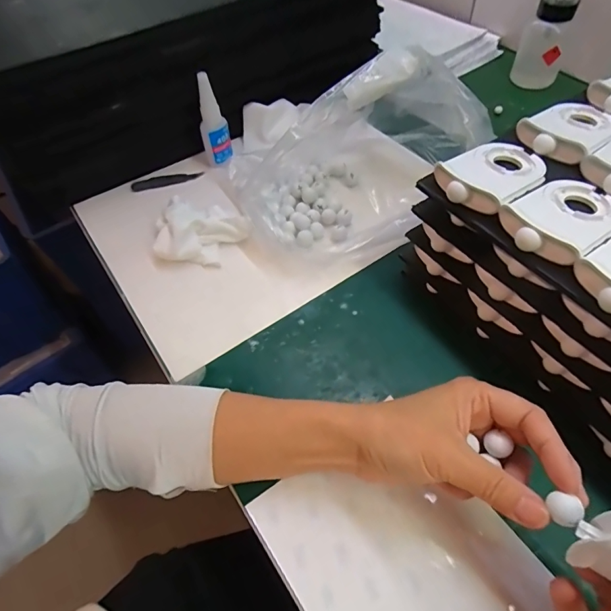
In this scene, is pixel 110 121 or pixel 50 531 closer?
pixel 50 531

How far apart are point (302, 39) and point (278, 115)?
0.09 m

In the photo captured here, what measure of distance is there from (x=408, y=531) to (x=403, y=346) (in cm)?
15.0

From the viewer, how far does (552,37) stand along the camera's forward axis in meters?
0.58

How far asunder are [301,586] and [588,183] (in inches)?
13.43

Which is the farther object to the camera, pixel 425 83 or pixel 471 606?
pixel 425 83

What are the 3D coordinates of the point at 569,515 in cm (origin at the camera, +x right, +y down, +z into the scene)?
(13.0, 10.3, 20.6)

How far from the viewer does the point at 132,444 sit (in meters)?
0.27

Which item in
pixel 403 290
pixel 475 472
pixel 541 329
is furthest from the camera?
pixel 403 290

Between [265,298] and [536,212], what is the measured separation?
28.8 centimetres

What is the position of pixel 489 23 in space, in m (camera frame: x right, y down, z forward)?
(0.303, -0.465, 0.692)

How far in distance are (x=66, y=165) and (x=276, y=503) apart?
41.6 cm

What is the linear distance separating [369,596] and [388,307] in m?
0.23

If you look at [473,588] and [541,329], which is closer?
[473,588]

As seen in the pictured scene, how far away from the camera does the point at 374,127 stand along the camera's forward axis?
0.54 m

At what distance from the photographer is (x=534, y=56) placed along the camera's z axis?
0.60 meters

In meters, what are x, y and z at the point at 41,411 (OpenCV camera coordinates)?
(-0.170, 0.068, 0.269)

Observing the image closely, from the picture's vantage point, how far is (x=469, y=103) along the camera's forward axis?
405mm

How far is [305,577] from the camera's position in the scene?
265 mm

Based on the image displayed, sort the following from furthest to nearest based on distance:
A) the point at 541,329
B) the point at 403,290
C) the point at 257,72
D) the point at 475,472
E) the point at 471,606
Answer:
1. the point at 257,72
2. the point at 403,290
3. the point at 541,329
4. the point at 471,606
5. the point at 475,472

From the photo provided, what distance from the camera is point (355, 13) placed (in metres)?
0.53

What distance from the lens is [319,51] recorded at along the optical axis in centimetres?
53.5

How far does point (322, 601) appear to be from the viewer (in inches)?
10.06
